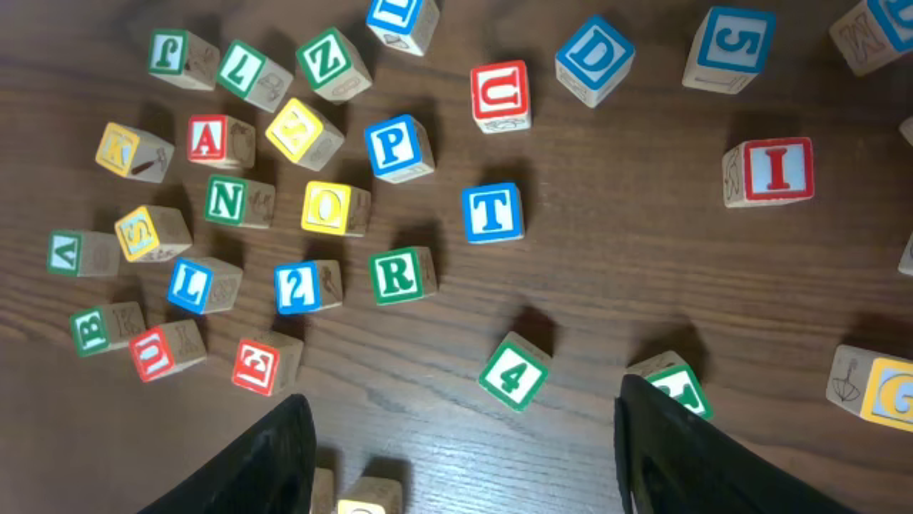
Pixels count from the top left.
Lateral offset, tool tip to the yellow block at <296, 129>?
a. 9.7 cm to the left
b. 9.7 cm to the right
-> a. 9.7 cm to the left
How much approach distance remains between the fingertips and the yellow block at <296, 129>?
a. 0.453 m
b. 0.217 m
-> b. 0.217 m
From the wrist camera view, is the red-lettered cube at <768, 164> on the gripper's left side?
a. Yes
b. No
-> b. No
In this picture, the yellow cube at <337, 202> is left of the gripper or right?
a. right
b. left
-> b. left
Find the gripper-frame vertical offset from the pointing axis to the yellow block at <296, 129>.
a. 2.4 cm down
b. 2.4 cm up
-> b. 2.4 cm up
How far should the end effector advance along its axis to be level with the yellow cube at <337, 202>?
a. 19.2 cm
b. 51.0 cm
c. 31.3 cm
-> a. 19.2 cm
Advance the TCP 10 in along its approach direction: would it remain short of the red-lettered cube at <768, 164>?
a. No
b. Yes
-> a. No
